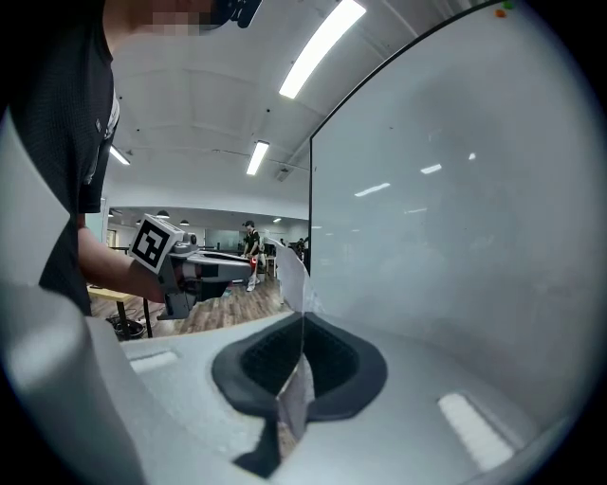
<question>Point 384,296 or point 283,163, which one's closer?</question>
<answer>point 384,296</answer>
<question>Let me know the depth of point 375,138. Use inches.</question>
<answer>12.8</answer>
<question>Distance of point 195,262 from the lens? Use inches.</question>
<answer>7.6</answer>
<question>depth check: point 354,288 beyond point 430,276?</question>
<answer>Yes</answer>
